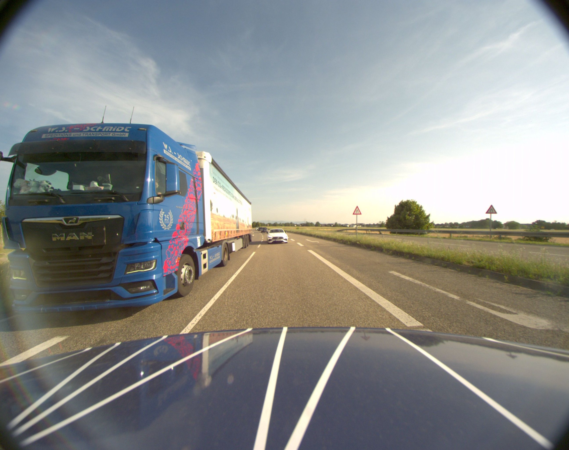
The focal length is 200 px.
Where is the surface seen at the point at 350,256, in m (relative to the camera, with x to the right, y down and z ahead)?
(3.39, 1.53, 10.52)

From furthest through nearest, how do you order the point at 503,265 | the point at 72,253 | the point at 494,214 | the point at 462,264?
the point at 494,214 → the point at 462,264 → the point at 503,265 → the point at 72,253

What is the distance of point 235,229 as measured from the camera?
10.8 m

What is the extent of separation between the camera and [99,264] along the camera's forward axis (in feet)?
10.9

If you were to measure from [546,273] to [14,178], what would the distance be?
11.3 meters

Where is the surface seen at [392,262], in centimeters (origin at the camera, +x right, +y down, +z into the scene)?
(459, 153, 859)

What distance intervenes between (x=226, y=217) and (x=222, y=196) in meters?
1.04

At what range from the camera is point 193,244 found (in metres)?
5.21

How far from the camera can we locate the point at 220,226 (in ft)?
24.8

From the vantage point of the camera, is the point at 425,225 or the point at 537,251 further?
the point at 425,225

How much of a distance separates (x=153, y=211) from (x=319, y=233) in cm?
2613

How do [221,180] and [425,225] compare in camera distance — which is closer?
[221,180]

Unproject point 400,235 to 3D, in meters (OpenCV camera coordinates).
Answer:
(14.45, 1.04, 25.06)

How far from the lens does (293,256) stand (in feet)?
36.1

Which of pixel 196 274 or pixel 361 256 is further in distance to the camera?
pixel 361 256

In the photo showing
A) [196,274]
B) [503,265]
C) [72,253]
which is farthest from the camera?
[503,265]

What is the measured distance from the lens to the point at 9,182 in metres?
3.40

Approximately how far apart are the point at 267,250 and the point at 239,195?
171 inches

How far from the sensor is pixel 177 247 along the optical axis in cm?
435

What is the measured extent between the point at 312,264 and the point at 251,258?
12.2 feet

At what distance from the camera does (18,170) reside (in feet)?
11.2

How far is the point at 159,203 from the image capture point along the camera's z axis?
3.96m

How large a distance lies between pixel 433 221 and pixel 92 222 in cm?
3639
